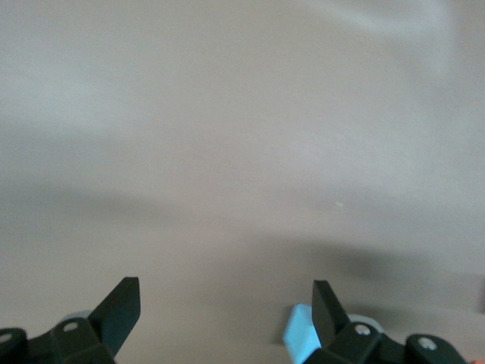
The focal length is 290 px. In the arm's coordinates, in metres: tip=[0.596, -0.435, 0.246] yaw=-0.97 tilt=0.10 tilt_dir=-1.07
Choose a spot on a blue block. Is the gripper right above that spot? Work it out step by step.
Blue block: pixel (300, 337)
Spot straight below the gripper: (219, 213)
Offset right in the image ≈ 0.105 m
Offset up in the image ≈ -0.169 m
Image right, in the arm's axes = (cos(yaw), sin(yaw)) = (cos(-0.97), sin(-0.97)) = (0.565, -0.825)
Image up, in the arm's axes = (-sin(yaw), cos(yaw)) = (0.825, 0.565)
Move = offset right · image right + offset up · image up = 0.105 · (0.565, -0.825) + (-0.169) · (0.825, 0.565) = (-0.080, -0.182) m
Goal = tip + move = (0.596, -0.435) + (-0.080, -0.182) = (0.516, -0.617) m
Distance to move = √((-0.080)² + (-0.182)²) = 0.199 m
Lined up (within 0.02 m)? 0.199 ≥ 0.02, so no
